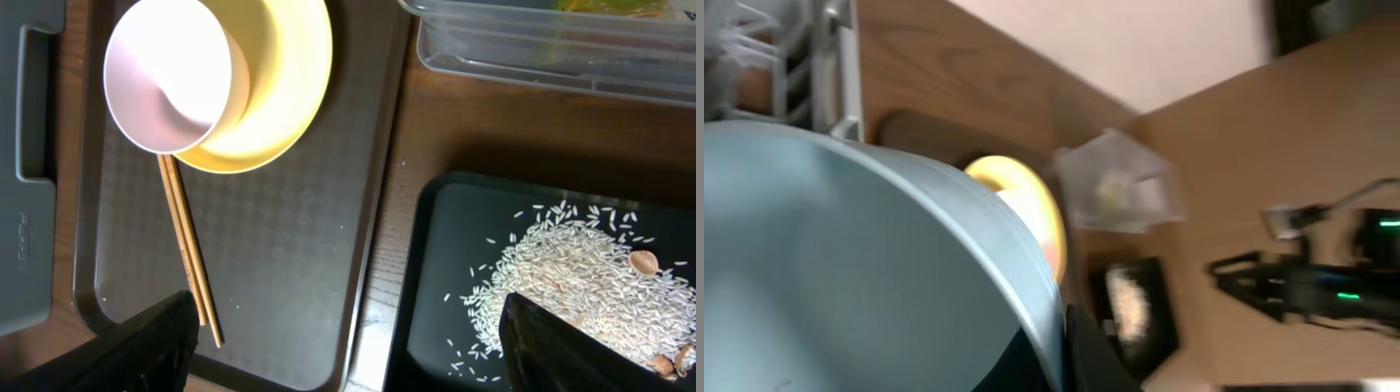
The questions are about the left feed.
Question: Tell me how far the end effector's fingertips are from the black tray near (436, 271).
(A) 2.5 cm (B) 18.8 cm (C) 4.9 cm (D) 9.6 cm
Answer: B

